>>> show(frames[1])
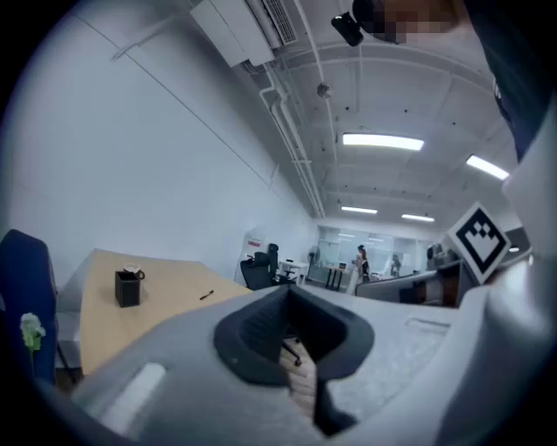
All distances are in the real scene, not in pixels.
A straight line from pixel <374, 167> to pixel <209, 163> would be 3.9 metres long.
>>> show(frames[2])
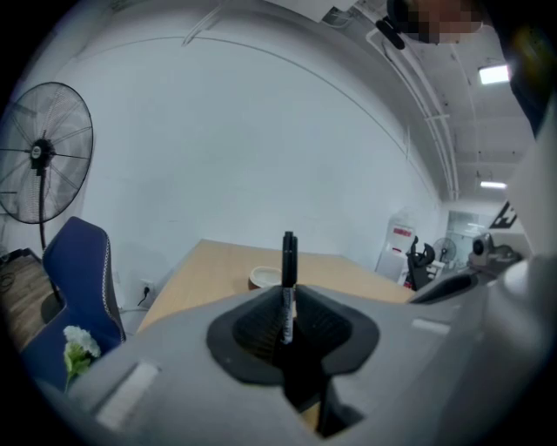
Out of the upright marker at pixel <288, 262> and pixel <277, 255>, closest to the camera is the upright marker at pixel <288, 262>.
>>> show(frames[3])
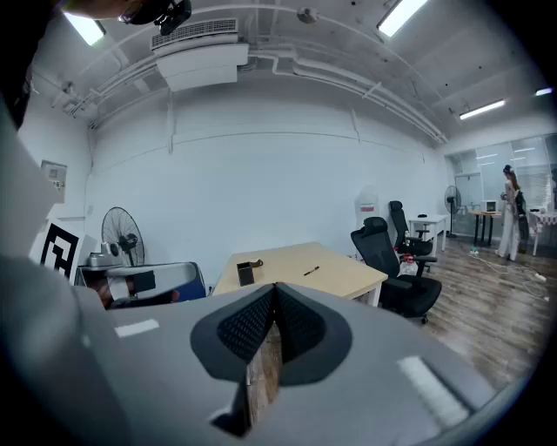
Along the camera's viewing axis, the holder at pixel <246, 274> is 0.8 metres out.
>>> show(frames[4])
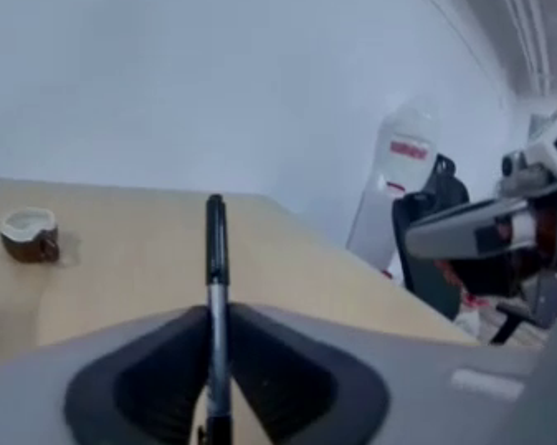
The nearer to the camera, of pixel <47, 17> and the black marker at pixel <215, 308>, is the black marker at pixel <215, 308>.
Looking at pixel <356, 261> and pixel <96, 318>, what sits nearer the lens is pixel <96, 318>.
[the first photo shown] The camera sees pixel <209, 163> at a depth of 1.3 metres.
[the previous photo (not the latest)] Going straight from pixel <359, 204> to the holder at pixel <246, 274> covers 1.7 metres.
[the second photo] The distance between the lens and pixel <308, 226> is 0.9 metres.
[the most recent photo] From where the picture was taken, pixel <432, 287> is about 0.9 metres away.
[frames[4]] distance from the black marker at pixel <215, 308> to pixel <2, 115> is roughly 0.9 metres
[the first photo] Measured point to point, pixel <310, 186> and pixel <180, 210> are 3.0 metres apart.
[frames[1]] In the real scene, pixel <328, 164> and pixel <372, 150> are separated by 1.3 metres, point to point.
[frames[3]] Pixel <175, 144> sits 1.3 metres from the camera.
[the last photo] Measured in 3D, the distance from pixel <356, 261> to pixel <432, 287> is 0.5 metres.
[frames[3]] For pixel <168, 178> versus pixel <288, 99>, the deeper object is pixel <288, 99>.
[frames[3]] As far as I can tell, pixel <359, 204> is 1.6 metres from the camera.
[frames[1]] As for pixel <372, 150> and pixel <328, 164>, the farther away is pixel <328, 164>.
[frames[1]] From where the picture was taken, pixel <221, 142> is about 1.3 metres away.
